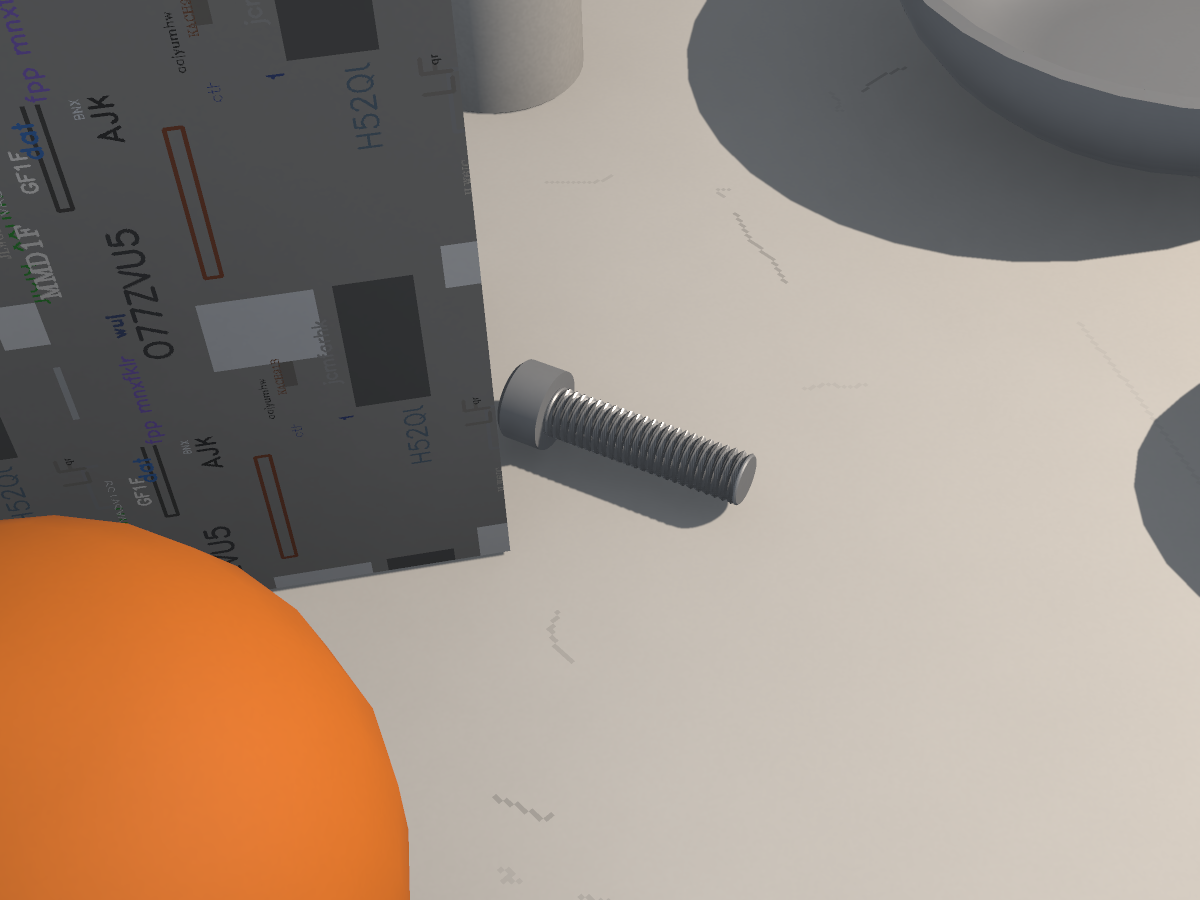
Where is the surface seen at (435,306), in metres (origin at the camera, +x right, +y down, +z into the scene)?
(-0.020, -0.017, 0.191)

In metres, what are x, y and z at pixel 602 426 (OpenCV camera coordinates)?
(0.000, -0.003, 0.232)

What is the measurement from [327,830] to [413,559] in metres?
0.085

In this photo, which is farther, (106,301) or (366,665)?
(366,665)

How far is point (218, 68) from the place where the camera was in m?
0.163

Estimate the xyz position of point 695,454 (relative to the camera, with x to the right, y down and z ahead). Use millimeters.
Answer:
(14, 1, 228)

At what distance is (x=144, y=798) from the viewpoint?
13.1 cm

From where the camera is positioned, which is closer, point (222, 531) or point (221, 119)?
point (221, 119)

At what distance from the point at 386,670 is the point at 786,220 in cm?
11.1

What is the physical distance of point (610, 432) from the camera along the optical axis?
0.760 ft

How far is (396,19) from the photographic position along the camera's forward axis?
162 mm

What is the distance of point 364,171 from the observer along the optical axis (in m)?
0.175

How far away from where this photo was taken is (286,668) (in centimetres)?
14.9

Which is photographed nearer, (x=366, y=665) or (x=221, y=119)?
(x=221, y=119)

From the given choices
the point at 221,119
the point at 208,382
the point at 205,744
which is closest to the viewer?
the point at 205,744

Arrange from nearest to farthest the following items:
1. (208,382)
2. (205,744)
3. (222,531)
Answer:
1. (205,744)
2. (208,382)
3. (222,531)

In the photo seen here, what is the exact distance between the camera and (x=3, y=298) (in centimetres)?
17.9

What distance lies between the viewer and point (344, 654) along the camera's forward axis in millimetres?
218

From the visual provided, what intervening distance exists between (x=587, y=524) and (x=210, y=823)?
10.5cm

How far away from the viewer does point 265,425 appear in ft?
0.659

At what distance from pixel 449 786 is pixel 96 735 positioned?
77 mm

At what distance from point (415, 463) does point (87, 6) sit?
0.076 metres

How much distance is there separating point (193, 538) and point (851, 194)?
13.2 centimetres
